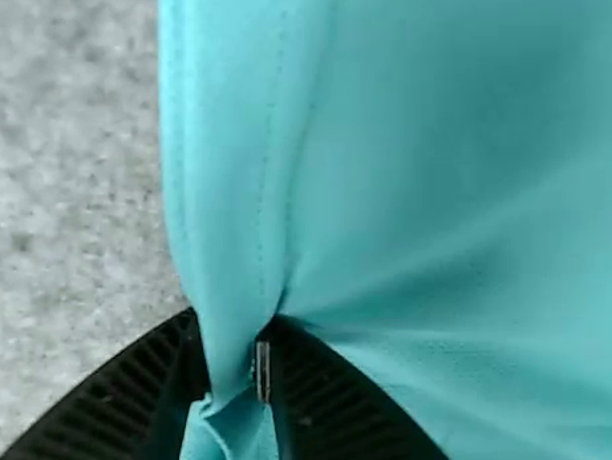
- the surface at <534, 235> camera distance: 0.125 m
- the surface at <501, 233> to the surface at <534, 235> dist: 0.006 m
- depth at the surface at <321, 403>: 0.097 m
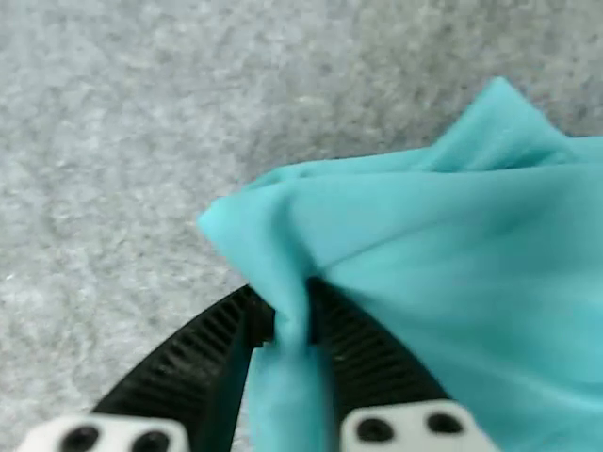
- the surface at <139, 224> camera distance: 0.115 m
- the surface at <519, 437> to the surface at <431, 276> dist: 0.067 m
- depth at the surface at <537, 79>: 0.104 m
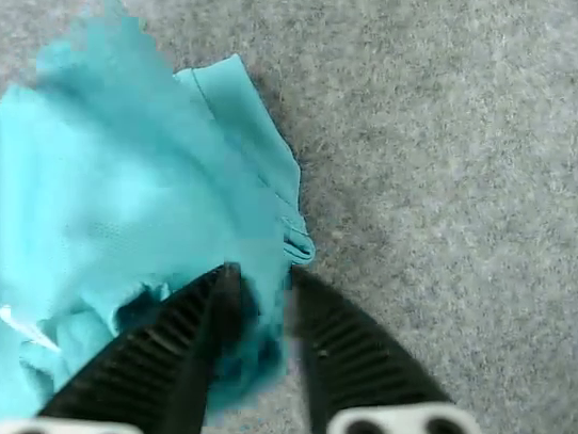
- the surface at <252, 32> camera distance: 0.206 m
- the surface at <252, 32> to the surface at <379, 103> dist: 0.064 m
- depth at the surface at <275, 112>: 0.210 m
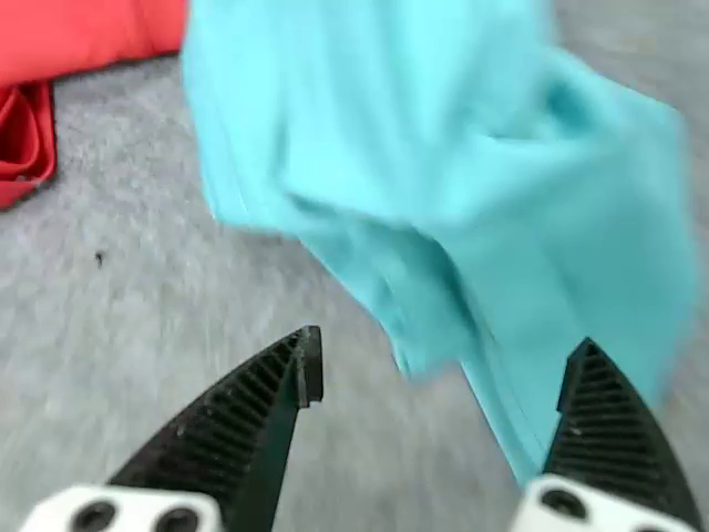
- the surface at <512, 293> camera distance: 0.182 m
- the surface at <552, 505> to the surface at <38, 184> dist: 0.221 m
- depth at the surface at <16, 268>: 0.224 m
